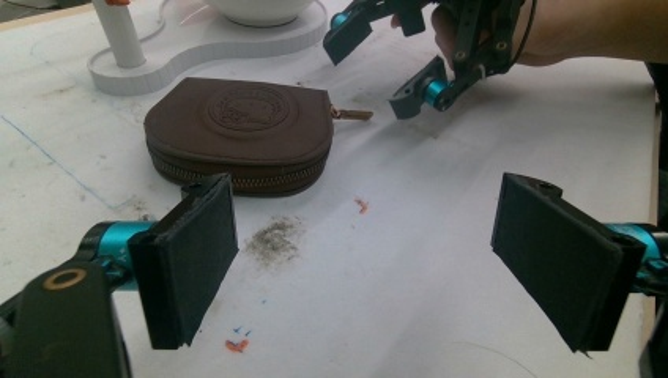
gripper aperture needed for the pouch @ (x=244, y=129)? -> The pouch @ (x=244, y=129): about 10.3 cm.
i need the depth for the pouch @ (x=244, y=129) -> The camera is 19.5 cm from the pouch @ (x=244, y=129).
